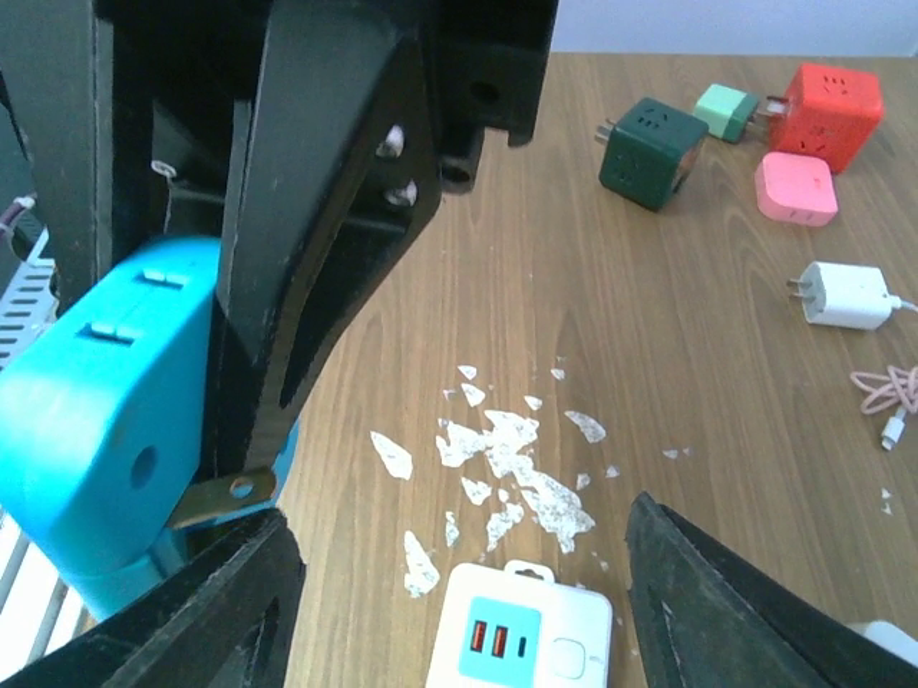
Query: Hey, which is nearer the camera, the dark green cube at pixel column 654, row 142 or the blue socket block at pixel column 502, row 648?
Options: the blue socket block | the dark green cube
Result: the blue socket block
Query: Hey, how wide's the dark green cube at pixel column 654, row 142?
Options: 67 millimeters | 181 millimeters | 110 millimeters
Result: 67 millimeters
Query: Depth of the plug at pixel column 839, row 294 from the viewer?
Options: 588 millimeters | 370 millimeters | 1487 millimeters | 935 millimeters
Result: 370 millimeters
